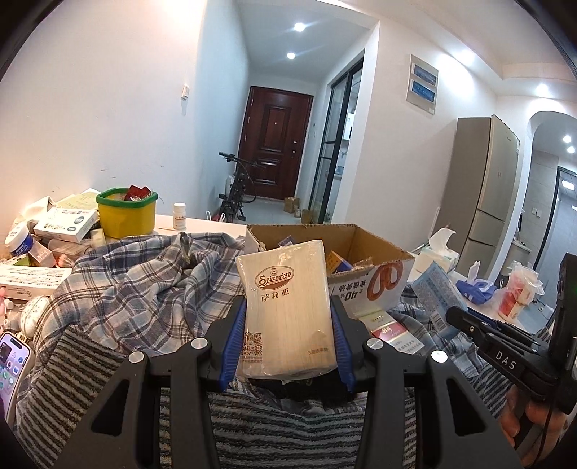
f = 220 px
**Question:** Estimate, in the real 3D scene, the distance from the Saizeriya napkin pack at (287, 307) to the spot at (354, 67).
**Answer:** About 271.8 cm, straight-line.

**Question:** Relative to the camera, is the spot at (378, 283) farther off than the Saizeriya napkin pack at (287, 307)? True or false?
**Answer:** True.

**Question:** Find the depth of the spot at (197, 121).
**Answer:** Estimated at 138.9 cm.

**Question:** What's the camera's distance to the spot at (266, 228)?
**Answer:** Close to 30.7 cm.

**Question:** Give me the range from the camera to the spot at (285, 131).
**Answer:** Estimated at 376.6 cm.

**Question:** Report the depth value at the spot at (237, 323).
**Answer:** That's 9.4 cm.

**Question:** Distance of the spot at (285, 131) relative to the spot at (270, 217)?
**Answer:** Best guess: 179.3 cm.

